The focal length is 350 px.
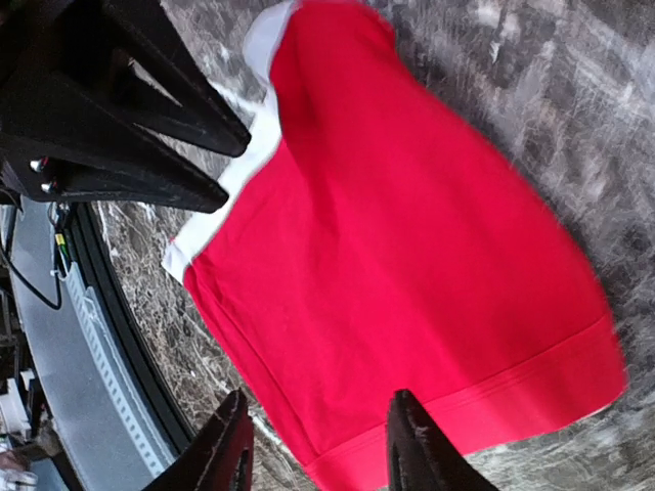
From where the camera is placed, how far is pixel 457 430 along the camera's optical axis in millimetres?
131

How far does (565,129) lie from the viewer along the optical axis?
0.11 meters

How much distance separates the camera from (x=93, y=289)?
325mm

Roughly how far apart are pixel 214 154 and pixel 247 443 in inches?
7.37

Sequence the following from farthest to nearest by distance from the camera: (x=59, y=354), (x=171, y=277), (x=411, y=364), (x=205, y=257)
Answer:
(x=59, y=354), (x=171, y=277), (x=205, y=257), (x=411, y=364)

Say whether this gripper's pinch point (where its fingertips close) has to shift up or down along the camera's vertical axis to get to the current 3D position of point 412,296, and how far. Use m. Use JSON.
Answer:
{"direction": "up", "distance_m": 0.031}

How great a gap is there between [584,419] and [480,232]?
9.9 centimetres

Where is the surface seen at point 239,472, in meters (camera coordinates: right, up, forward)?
(-0.016, -0.046, 0.061)

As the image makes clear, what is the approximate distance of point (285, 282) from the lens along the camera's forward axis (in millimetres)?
180

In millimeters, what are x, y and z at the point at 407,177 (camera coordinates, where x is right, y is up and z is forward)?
(36, 28, 137)

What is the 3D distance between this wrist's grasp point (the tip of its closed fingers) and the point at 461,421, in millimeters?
76

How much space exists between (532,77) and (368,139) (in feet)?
0.26

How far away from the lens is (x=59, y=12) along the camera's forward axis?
0.07 m

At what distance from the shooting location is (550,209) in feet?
0.39

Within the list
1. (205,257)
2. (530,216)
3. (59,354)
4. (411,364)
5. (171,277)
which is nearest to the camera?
(530,216)

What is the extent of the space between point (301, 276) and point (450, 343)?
78mm

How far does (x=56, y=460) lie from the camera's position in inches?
23.68

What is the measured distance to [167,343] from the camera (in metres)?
0.25

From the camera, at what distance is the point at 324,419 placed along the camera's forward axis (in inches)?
6.54

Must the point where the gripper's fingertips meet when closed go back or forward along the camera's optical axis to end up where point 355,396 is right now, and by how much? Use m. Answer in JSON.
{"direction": "forward", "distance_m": 0.065}

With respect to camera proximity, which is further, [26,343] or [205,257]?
[26,343]

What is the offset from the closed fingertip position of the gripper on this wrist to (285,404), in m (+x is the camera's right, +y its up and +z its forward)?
(-0.018, -0.036, 0.086)

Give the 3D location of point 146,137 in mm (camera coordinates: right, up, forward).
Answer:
(-48, 30, 87)

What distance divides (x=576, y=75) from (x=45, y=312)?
26.37 inches

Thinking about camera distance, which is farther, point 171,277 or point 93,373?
point 93,373

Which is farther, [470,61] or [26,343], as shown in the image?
[26,343]

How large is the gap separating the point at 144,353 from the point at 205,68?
0.783 feet
